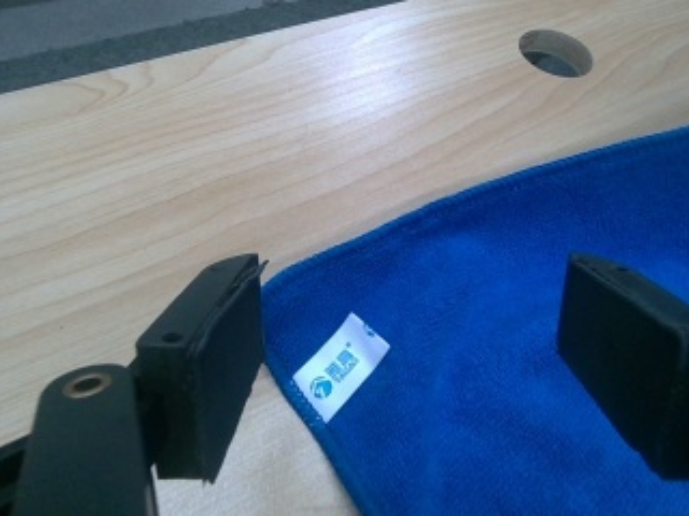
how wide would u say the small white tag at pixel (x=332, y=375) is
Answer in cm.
About 1.9 cm across.
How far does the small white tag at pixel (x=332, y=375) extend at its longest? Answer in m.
0.036 m, roughly.
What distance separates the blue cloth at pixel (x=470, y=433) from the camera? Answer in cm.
16.7 cm, roughly.
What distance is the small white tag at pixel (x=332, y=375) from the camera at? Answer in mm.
I'd say 173 mm.
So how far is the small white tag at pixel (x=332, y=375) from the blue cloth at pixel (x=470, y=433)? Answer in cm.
Somewhere around 5.4 cm.
